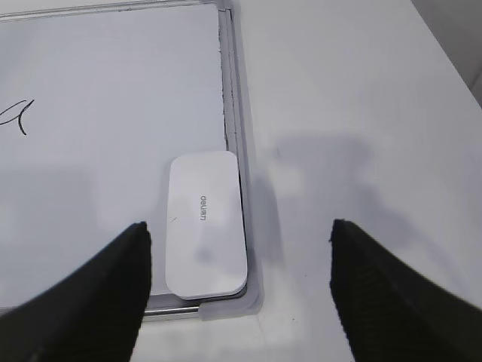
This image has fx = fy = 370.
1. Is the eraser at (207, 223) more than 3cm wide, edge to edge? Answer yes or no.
Yes
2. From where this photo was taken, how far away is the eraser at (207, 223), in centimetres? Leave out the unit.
29.1
